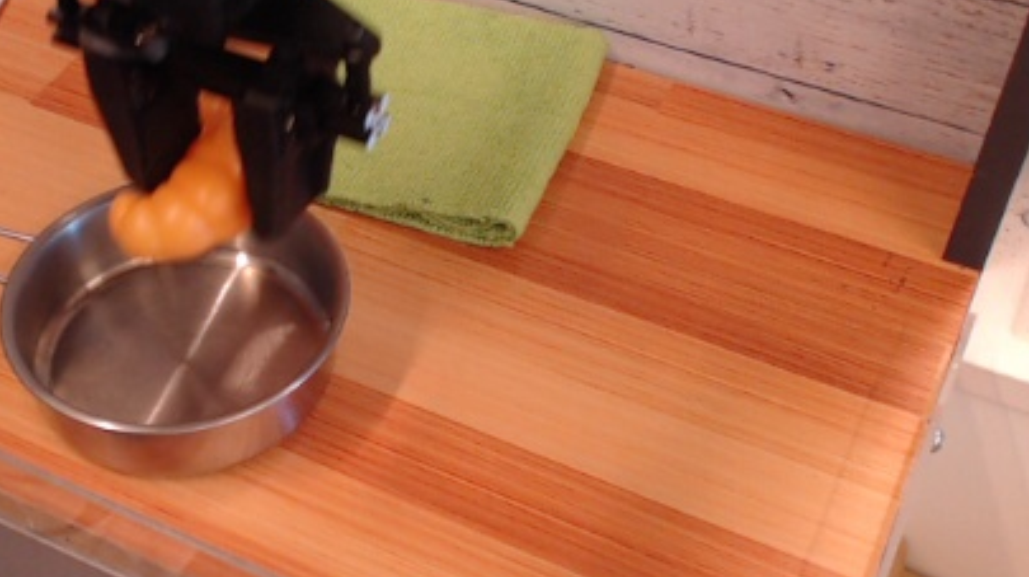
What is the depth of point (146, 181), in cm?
42.8
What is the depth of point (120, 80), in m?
0.40
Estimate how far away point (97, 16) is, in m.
0.41
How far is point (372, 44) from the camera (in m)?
0.36
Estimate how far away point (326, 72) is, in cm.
38.7
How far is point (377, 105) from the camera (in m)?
0.38
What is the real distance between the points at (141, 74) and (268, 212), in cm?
5.1
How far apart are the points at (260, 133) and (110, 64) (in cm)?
4.7
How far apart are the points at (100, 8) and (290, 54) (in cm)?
5.7
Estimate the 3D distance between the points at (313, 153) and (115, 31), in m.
0.06
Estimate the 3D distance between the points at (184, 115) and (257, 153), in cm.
5.2
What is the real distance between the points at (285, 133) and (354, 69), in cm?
2.5
